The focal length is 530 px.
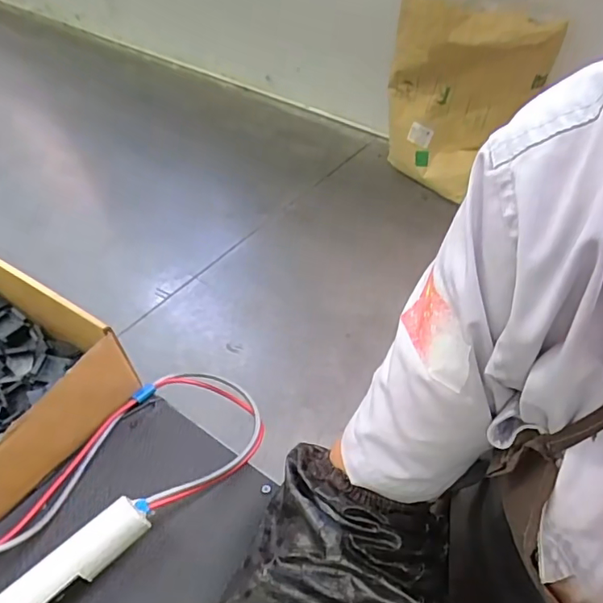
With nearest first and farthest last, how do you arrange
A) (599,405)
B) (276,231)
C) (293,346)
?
(599,405)
(293,346)
(276,231)

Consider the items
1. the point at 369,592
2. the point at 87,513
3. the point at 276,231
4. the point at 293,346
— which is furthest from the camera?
the point at 276,231

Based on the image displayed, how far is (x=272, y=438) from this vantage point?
1246 mm

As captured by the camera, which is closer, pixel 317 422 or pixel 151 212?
pixel 317 422

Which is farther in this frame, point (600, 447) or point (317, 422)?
point (317, 422)

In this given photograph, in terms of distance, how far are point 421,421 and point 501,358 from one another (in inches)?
3.24

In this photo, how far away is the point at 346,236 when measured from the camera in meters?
1.916

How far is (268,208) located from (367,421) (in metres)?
1.640

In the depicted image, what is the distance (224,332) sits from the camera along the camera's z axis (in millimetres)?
1524

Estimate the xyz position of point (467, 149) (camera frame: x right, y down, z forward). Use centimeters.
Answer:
(55.9, -50.5, 176.5)

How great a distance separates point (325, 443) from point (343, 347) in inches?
11.01

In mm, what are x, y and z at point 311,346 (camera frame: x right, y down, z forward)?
(31, 125, 1449)

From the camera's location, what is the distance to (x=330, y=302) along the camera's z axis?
1.578 metres

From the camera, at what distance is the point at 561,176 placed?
7.33 inches

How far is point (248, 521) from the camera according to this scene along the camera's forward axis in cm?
39.5

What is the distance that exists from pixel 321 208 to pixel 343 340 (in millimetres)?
638

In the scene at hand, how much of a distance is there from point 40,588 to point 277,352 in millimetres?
1120

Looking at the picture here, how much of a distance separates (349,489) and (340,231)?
1631 mm

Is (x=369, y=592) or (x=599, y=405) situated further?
(x=369, y=592)

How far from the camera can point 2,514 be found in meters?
0.404

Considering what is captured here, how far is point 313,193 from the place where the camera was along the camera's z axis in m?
1.888

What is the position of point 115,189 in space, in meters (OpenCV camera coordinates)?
(-0.618, -0.369, 1.922)

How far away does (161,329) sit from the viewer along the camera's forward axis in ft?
5.010
